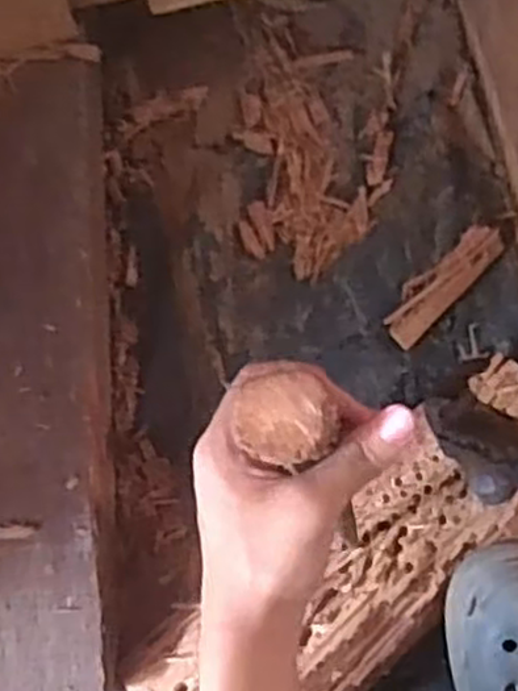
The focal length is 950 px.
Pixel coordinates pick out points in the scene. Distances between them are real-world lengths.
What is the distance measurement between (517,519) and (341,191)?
0.242 metres

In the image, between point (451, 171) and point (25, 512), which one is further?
point (451, 171)

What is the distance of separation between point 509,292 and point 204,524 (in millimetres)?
323

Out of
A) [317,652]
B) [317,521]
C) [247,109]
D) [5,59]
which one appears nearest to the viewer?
[317,521]

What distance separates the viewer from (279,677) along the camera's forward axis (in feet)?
1.193

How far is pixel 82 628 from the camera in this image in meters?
0.529

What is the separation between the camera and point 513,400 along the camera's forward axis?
572 mm

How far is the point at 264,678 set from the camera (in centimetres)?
36.0

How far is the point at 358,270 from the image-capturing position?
2.082 feet

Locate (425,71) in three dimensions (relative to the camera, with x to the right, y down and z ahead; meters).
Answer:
(0.112, -0.183, 0.658)

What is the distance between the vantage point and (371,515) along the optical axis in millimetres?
555

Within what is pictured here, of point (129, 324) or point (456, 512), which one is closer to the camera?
point (456, 512)

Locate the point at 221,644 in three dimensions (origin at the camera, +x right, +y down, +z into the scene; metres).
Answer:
(-0.015, 0.119, 0.370)

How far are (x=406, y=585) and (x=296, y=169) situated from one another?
0.929 feet

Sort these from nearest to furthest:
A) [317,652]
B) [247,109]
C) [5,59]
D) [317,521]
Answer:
1. [317,521]
2. [317,652]
3. [5,59]
4. [247,109]

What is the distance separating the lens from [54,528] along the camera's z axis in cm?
54.2

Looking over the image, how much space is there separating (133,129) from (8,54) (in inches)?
3.71

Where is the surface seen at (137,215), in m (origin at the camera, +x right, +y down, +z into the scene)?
(-0.081, -0.086, 0.644)

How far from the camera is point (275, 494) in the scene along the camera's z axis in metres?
0.383

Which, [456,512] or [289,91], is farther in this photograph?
[289,91]

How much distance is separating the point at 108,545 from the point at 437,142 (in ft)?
1.118

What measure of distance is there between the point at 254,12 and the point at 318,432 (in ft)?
1.341

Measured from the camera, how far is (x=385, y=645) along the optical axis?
21.72 inches
